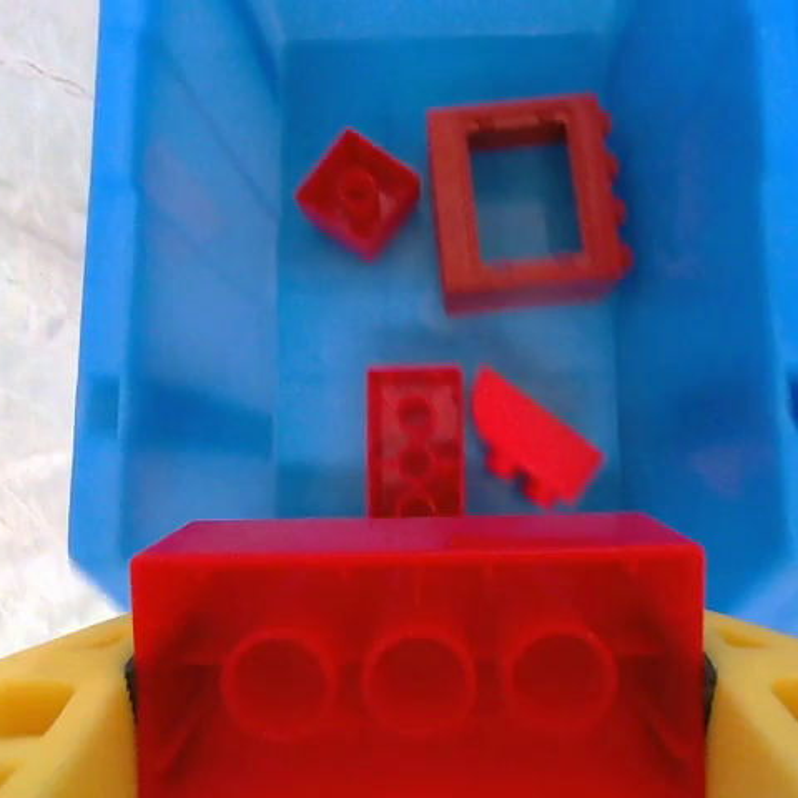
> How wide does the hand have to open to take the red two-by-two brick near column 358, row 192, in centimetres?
~3.5 centimetres
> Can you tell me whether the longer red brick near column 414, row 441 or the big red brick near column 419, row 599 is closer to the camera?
The big red brick
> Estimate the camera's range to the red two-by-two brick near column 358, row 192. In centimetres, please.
~22.8 centimetres
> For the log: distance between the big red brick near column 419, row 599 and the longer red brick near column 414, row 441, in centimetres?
~14.4 centimetres
